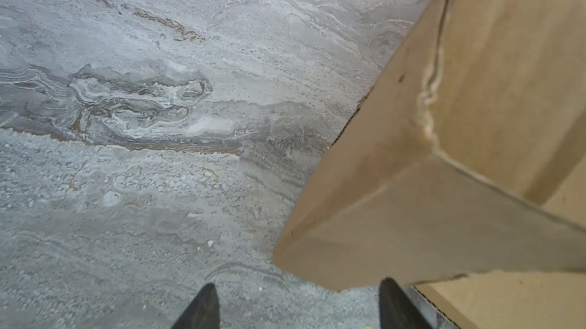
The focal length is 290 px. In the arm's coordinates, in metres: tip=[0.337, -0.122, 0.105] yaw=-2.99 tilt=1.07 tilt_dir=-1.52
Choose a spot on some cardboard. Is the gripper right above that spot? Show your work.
Cardboard: pixel (559, 325)
Spot straight below the gripper: (268, 317)
Offset right in the picture ≈ 0.203 m
Offset up in the picture ≈ -0.005 m
Picture right, in the arm's axes = (cos(yaw), sin(yaw)) = (cos(-2.99), sin(-2.99)) = (-0.989, -0.151)
Picture up, in the arm's axes = (-sin(yaw), cos(yaw)) = (0.151, -0.989)
Move = offset right · picture right + offset up · picture up = 0.203 · (-0.989, -0.151) + (-0.005) · (0.151, -0.989) = (-0.202, -0.026) m
Goal = tip + move = (0.337, -0.122) + (-0.202, -0.026) = (0.135, -0.148) m
Length of the move = √((-0.202)² + (-0.026)²) = 0.204 m
Lined up (within 0.02 m)? 0.204 ≥ 0.02, so no
